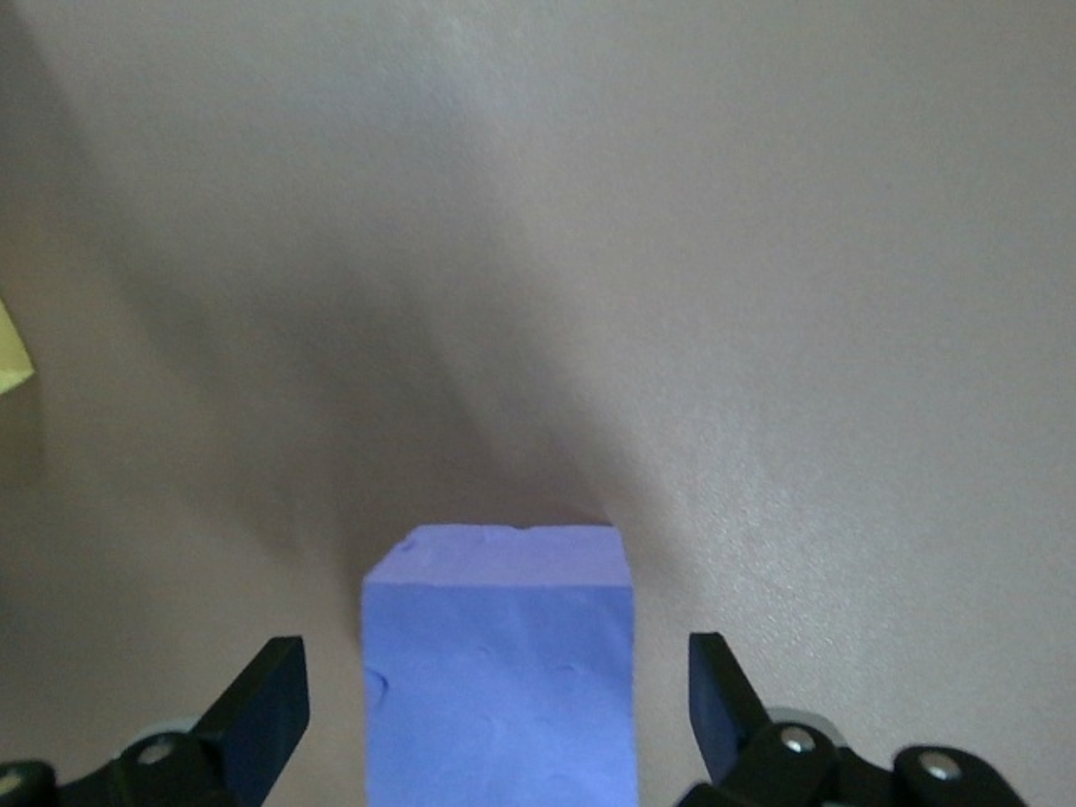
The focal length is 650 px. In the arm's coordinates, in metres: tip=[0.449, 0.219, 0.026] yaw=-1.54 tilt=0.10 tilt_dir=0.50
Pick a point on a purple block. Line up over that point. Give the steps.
Purple block: at (500, 673)
Spot straight below the gripper: (499, 642)
Gap right in the picture ≈ 0.002 m
Gap up in the picture ≈ 0.003 m
Picture right, in the arm's axes = (cos(yaw), sin(yaw)) = (cos(-1.54), sin(-1.54)) = (0.031, -1.000)
Picture up, in the arm's axes = (-sin(yaw), cos(yaw)) = (1.000, 0.031)
Move = gap right × picture right + gap up × picture up = 0.002 × (0.031, -1.000) + 0.003 × (1.000, 0.031) = (0.003, -0.002) m
New position = tip + move = (0.449, 0.219) + (0.003, -0.002) = (0.452, 0.217) m
Length of the move = √(0.003² + (-0.002)²) = 0.004 m
Lined up to begin with (within 0.02 m)? 0.004 < 0.02, so yes
